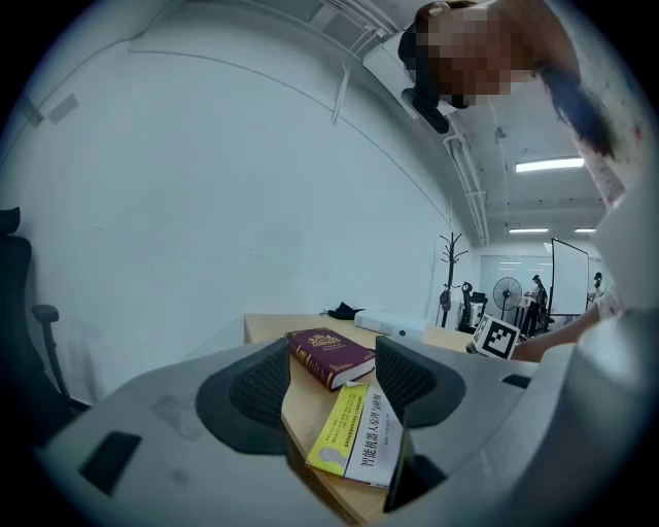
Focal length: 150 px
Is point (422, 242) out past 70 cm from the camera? yes
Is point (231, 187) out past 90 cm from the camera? no
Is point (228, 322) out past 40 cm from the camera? yes
